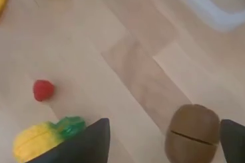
To center the gripper on the brown kiwi at (192, 136), go left or right?

Right.

How far is the brown kiwi at (192, 136) beyond where the jaws currently end, along the gripper axis?

72 millimeters.

